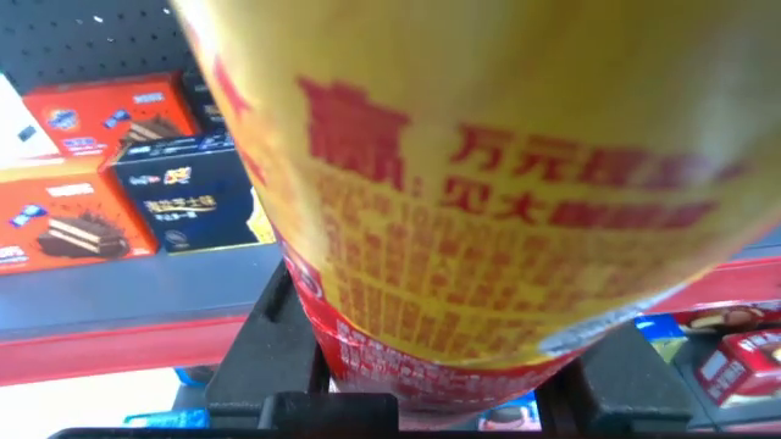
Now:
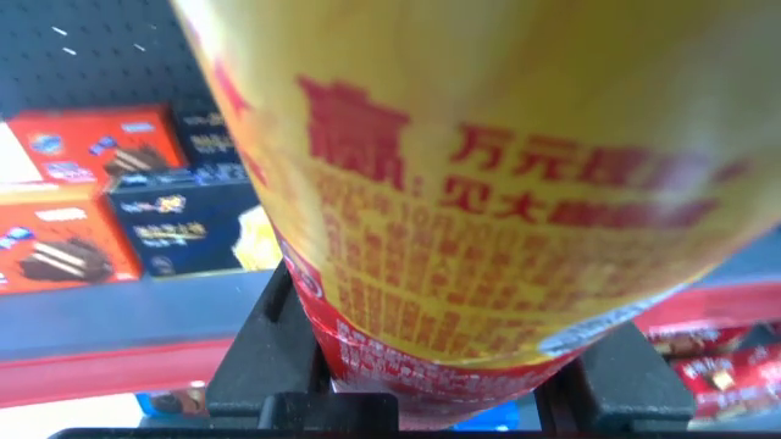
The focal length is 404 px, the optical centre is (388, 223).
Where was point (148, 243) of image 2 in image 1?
[159, 217]
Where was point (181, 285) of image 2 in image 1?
[195, 260]
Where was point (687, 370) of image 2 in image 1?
[743, 344]
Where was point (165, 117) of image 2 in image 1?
[176, 87]
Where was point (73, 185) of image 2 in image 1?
[77, 159]
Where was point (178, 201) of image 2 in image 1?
[184, 172]
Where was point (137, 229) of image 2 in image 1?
[148, 204]
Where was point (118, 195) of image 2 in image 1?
[123, 168]
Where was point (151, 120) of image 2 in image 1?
[163, 90]
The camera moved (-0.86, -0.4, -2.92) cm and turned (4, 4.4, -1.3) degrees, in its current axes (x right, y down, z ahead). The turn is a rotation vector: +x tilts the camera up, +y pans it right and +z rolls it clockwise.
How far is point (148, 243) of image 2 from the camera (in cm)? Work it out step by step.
Match in image 1: (159, 217)
Lens distortion: small
With the camera's turn undone = (159, 217) rotated by (-4, -4.4, 1.3) degrees = (116, 240)
Shift in x = 116 − 148 = -32 px
Pixels from centre = 116 − 388 = -272 px
Depth = (focal length × move right − pixels from centre × move ahead) ÷ shift = (404 × (-0.86) − (-272) × (-2.92)) ÷ (-32) = (-347.44 − 794.24) ÷ (-32) = -1141.68 ÷ (-32) = 35.7 cm
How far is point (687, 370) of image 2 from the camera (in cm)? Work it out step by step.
Match in image 1: (743, 344)
Lens distortion: small
With the camera's turn undone = (743, 344) rotated by (-4, -4.4, 1.3) degrees = (696, 374)
Shift in x = 696 − 687 = 9 px, too small to triangulate
Depth by eye ≈ 63.9 cm
